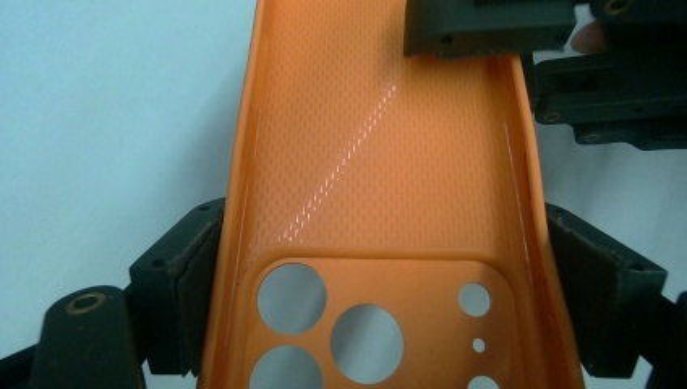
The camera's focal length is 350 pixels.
[INFO] camera depth of point [428, 339]: 0.073 meters
[INFO] the case near [381, 162] distance from lens: 0.087 meters
[INFO] camera-to-point [538, 96] distance: 0.118 meters
[INFO] extra depth of point [98, 153] over point [263, 179]: 0.099 meters
[INFO] point [616, 101] depth value: 0.115 meters
[INFO] nearest to cam (point [341, 109]|point [190, 65]): point [341, 109]
[INFO] measured distance the case near [381, 162] to point [341, 109]: 0.018 meters
